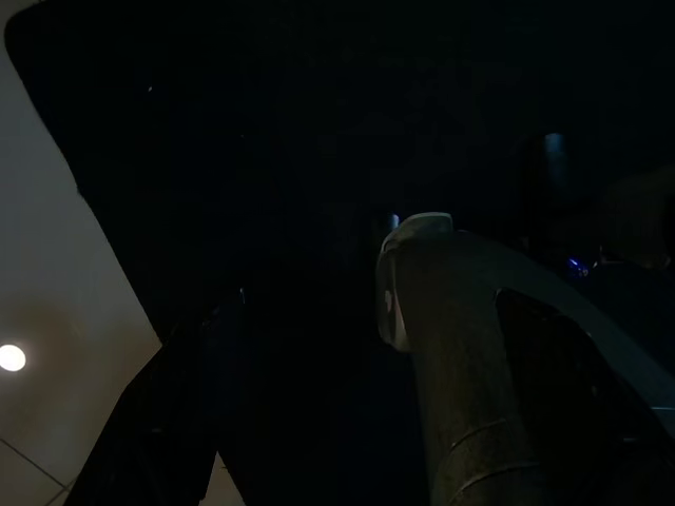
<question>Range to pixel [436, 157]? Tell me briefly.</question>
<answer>23.9 in.</answer>
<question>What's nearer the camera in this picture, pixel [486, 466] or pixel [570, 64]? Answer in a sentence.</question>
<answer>That's pixel [486, 466].</answer>
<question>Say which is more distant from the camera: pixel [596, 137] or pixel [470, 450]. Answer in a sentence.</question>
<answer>Pixel [596, 137] is deeper.</answer>
